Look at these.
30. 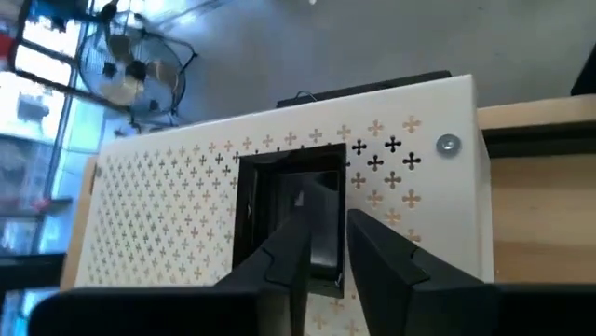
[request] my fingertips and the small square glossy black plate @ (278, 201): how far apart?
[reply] 4.6 cm.
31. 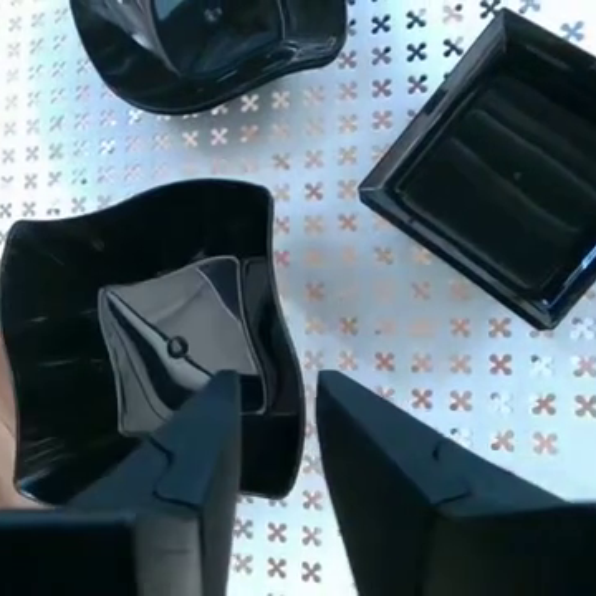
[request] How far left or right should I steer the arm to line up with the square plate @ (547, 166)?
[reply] Right by 7.7 cm.
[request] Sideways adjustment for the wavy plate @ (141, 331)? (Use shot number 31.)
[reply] Left by 4.2 cm.
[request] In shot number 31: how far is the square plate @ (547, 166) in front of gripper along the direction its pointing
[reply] 5.7 cm.
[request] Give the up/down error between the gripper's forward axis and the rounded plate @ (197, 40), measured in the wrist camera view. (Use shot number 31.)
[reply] Up by 7.4 cm.
